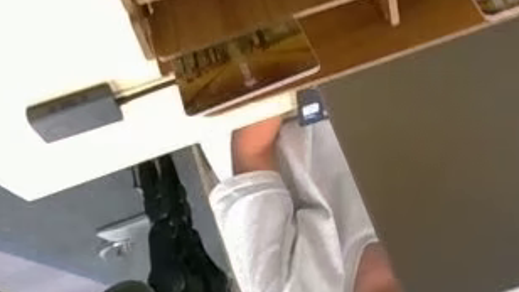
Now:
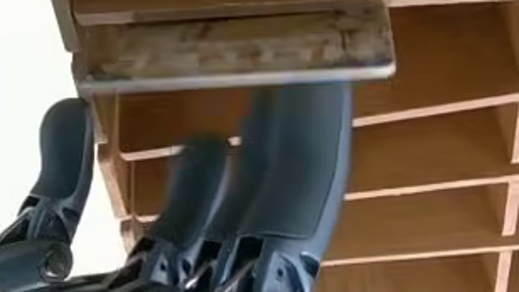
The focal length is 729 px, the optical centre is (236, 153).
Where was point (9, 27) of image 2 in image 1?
out of view
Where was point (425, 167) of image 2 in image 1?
out of view
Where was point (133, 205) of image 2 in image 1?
out of view
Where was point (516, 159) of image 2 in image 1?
out of view
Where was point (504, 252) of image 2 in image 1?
out of view
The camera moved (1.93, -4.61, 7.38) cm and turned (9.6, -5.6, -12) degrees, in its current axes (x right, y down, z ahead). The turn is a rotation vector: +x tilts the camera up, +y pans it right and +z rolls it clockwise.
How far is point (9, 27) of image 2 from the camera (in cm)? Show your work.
In image 1: out of view, so can't triangulate
Estimated depth ≈ 27.1 cm
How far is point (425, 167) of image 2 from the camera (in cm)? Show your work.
In image 1: out of view, so can't triangulate
Estimated depth ≈ 18.0 cm
